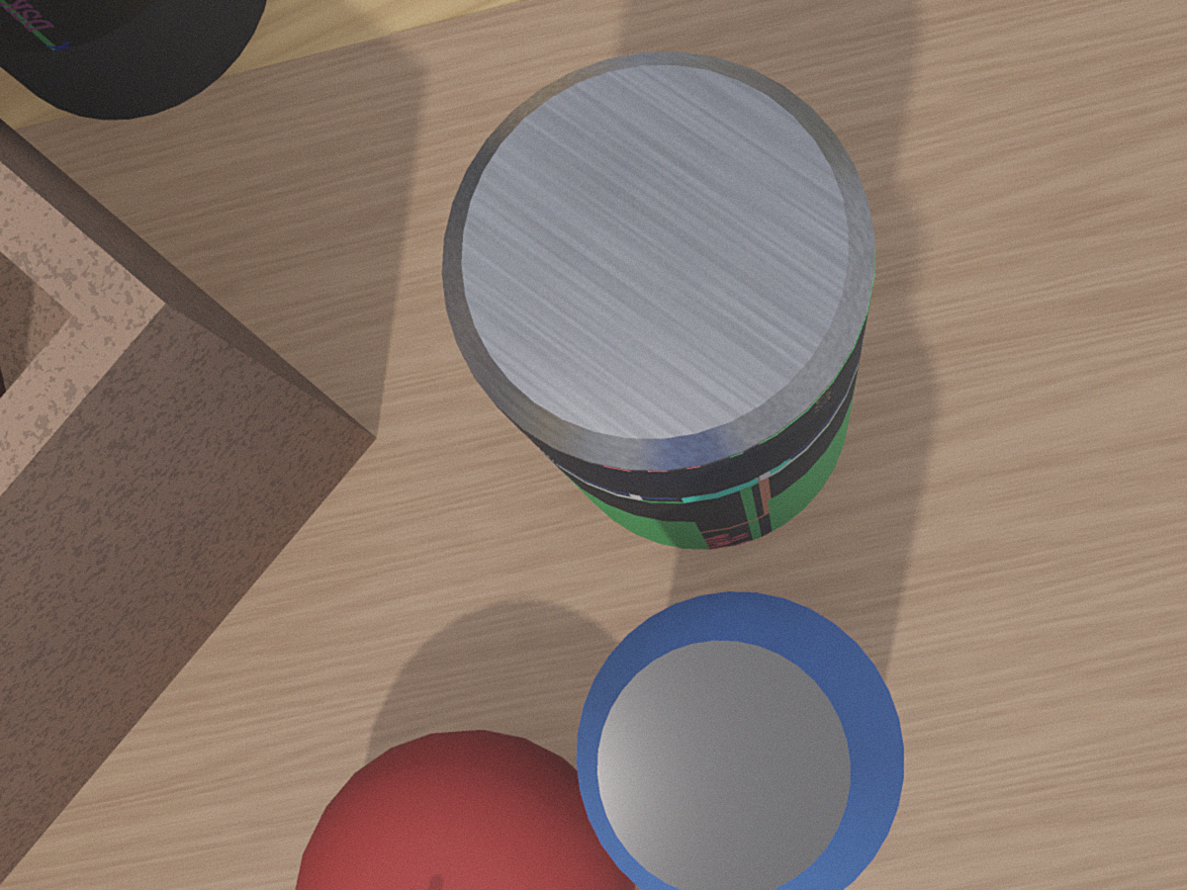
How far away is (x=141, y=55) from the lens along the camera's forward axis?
0.347 meters

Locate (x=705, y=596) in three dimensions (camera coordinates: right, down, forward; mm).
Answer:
(17, 23, 226)

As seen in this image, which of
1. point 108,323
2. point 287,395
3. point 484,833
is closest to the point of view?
point 108,323

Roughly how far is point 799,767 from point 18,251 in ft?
0.489

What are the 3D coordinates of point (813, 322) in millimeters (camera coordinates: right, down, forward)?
(32, -18, 217)

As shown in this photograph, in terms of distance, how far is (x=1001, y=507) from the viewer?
0.328 meters

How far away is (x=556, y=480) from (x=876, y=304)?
0.084 m

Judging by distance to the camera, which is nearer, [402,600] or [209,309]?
[209,309]

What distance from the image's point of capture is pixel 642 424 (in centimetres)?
21.8

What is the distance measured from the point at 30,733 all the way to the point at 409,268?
13.4 cm

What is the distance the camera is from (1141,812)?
1.029 feet

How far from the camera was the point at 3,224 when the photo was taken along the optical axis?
0.785 ft

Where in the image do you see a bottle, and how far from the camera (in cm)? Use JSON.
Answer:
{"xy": [740, 750], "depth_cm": 17.7}

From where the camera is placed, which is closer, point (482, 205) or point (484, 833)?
point (482, 205)

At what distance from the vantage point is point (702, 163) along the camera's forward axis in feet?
0.732

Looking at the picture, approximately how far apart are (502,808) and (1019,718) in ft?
0.384

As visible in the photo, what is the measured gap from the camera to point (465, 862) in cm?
27.0

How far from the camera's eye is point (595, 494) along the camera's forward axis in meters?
0.275
